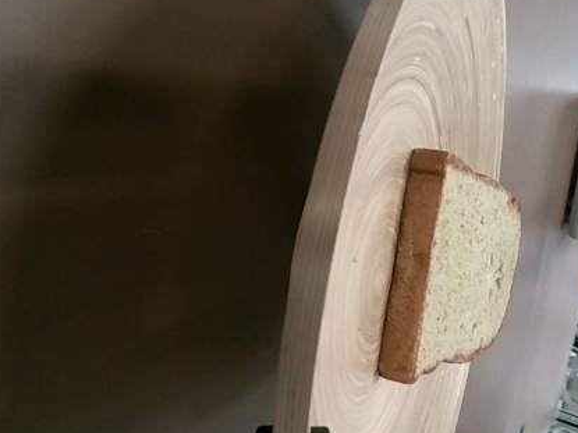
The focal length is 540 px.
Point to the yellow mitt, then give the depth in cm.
I can't answer that: there isn't a yellow mitt in the photo.
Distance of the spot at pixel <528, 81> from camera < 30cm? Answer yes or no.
No.
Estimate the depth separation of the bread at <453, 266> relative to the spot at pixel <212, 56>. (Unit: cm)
About 5.8cm.
